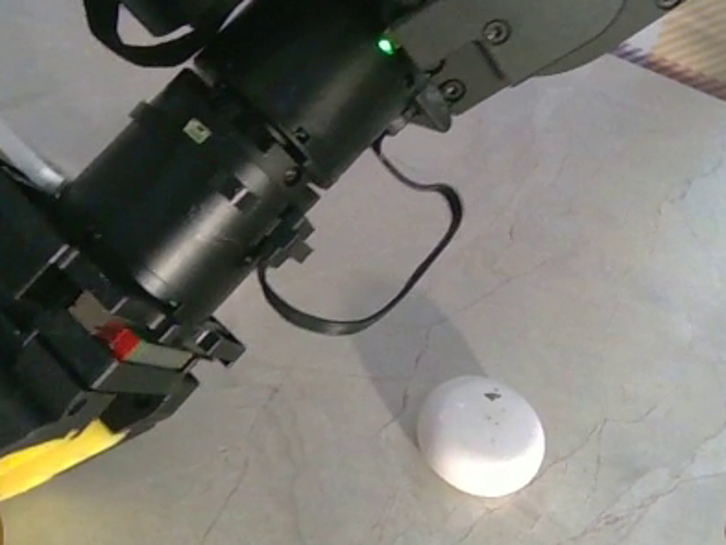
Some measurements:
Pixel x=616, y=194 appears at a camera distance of 45.6 cm.
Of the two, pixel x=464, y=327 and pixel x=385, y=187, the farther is pixel x=385, y=187.
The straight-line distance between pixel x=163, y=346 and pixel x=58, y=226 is 4.1 cm.
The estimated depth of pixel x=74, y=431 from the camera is 19.1 cm.
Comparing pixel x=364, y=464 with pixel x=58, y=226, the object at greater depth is pixel x=364, y=464.
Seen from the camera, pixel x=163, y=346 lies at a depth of 19.3 cm.
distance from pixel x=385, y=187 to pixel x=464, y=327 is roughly 10.8 cm
